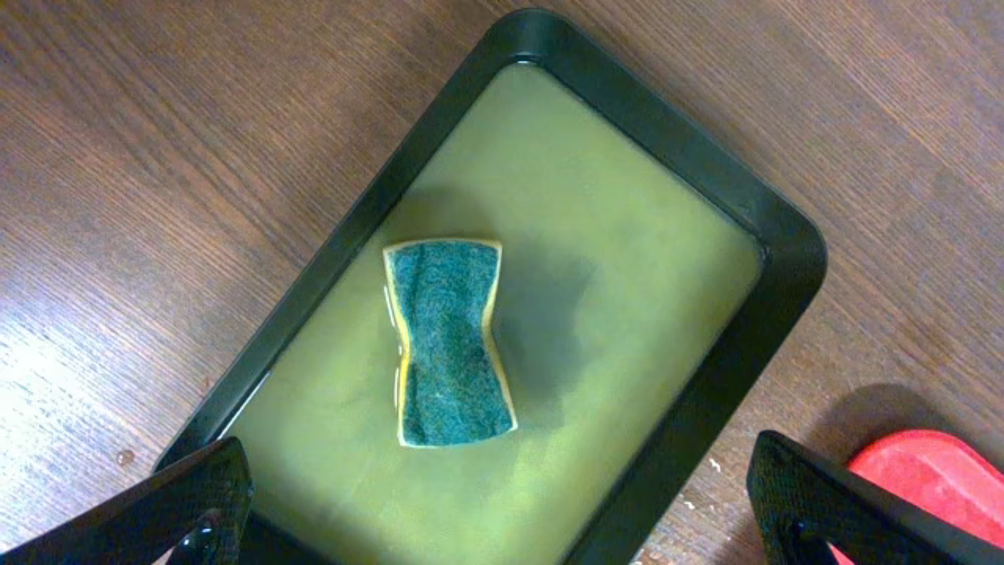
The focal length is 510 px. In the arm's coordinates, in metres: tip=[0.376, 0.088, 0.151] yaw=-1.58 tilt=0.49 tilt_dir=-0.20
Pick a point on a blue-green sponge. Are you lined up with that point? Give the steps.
Blue-green sponge: pixel (451, 344)
Going straight down, the gripper lands at: (469, 368)
Offset right in the picture ≈ -0.009 m
Offset up in the picture ≈ 0.011 m
Picture right, in the arm's axes = (cos(yaw), sin(yaw)) = (cos(-1.58), sin(-1.58)) = (-0.009, -1.000)
Picture up, in the arm's axes = (-sin(yaw), cos(yaw)) = (1.000, -0.009)
Move = offset right · picture right + offset up · picture up = -0.009 · (-0.009, -1.000) + 0.011 · (1.000, -0.009) = (0.011, 0.009) m
New position = tip + move = (0.376, 0.088) + (0.011, 0.009) = (0.387, 0.097) m
Length of the move = √(0.011² + 0.009²) = 0.014 m
Lined up (within 0.02 m)? 0.014 < 0.02, so yes
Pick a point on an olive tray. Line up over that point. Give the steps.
Olive tray: pixel (628, 283)
Going straight down, the gripper lands at: (469, 368)
Offset right in the picture ≈ 0.082 m
Offset up in the picture ≈ 0.040 m
Picture right, in the arm's axes = (cos(yaw), sin(yaw)) = (cos(-1.58), sin(-1.58)) = (-0.009, -1.000)
Picture up, in the arm's axes = (-sin(yaw), cos(yaw)) = (1.000, -0.009)
Move = offset right · picture right + offset up · picture up = 0.082 · (-0.009, -1.000) + 0.040 · (1.000, -0.009) = (0.039, -0.082) m
New position = tip + move = (0.376, 0.088) + (0.039, -0.082) = (0.415, 0.006) m
Length of the move = √(0.039² + (-0.082)²) = 0.091 m
Lined up before moving (within 0.02 m)? 0.091 ≥ 0.02, so no
